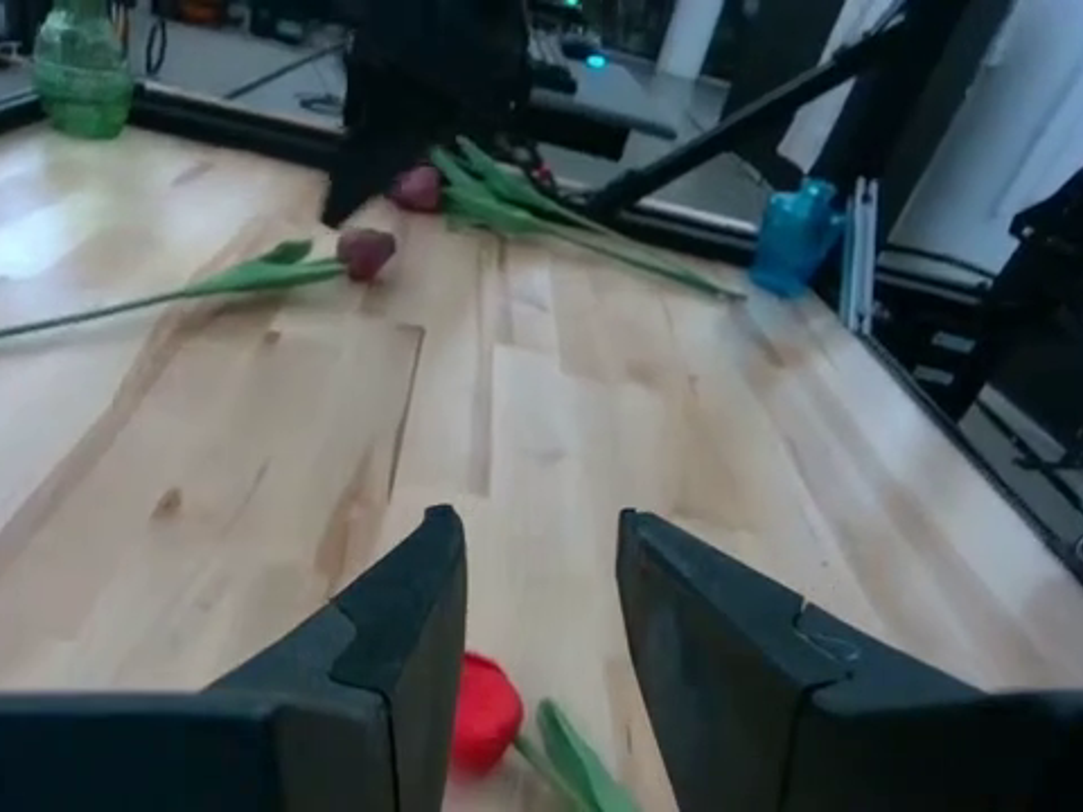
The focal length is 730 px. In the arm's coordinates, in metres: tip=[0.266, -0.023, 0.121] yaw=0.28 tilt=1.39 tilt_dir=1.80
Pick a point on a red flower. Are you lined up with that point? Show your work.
Red flower: at (479, 711)
Going straight down, the gripper lands: below the image
Offset right in the image ≈ 0.015 m
Offset up in the image ≈ 0.054 m
Image right, in the arm's axes = (cos(yaw), sin(yaw)) = (cos(0.28), sin(0.28)) = (0.961, 0.276)
Image up, in the arm's axes = (-sin(yaw), cos(yaw)) = (-0.276, 0.961)
Move = offset right * image right + offset up * image up = 0.015 * (0.961, 0.276) + 0.054 * (-0.276, 0.961) = (0.000, 0.056) m
Goal = tip + move = (0.266, -0.023) + (0.000, 0.056) = (0.266, 0.033) m
Distance to move = sqrt(0.000^2 + 0.056^2) = 0.056 m
Lined up (within 0.02 m)? 0.056 >= 0.02, so no
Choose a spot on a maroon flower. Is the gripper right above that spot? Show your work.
Maroon flower: at (368, 253)
Going straight down, the gripper lands: below the image
Offset right in the image ≈ -0.063 m
Offset up in the image ≈ 0.390 m
Image right, in the arm's axes = (cos(yaw), sin(yaw)) = (cos(0.28), sin(0.28)) = (0.961, 0.276)
Image up, in the arm's axes = (-sin(yaw), cos(yaw)) = (-0.276, 0.961)
Move = offset right * image right + offset up * image up = -0.063 * (0.961, 0.276) + 0.390 * (-0.276, 0.961) = (-0.168, 0.357) m
Goal = tip + move = (0.266, -0.023) + (-0.168, 0.357) = (0.098, 0.334) m
Distance to move = sqrt((-0.168)^2 + 0.357^2) = 0.395 m
Lined up (within 0.02 m)? 0.395 >= 0.02, so no
